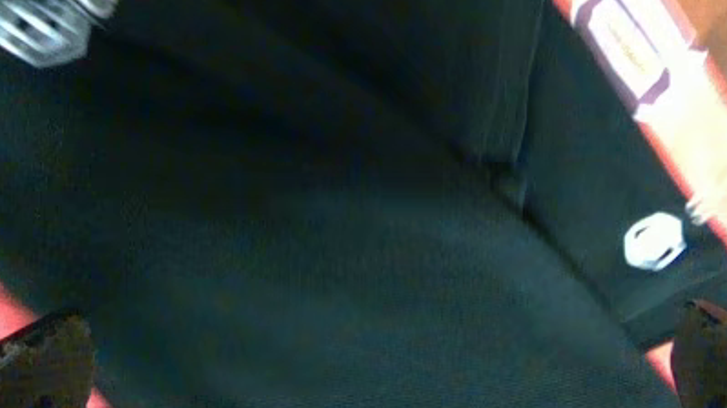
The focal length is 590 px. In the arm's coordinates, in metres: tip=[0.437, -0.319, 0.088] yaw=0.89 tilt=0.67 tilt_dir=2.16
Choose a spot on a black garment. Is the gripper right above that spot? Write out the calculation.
Black garment: pixel (294, 214)
Spot straight below the gripper: (316, 313)
Offset right in the image ≈ -0.008 m
Offset up in the image ≈ 0.027 m
Image right, in the arm's axes = (cos(yaw), sin(yaw)) = (cos(0.89), sin(0.89)) = (0.629, 0.777)
Image up, in the arm's axes = (-sin(yaw), cos(yaw)) = (-0.777, 0.629)
Move = offset right × image right + offset up × image up = -0.008 × (0.629, 0.777) + 0.027 × (-0.777, 0.629) = (-0.026, 0.011) m
New position = tip + move = (0.437, -0.319) + (-0.026, 0.011) = (0.411, -0.308) m
Distance to move = √((-0.026)² + 0.011²) = 0.028 m
Lined up (within 0.02 m)? 0.028 ≥ 0.02, so no
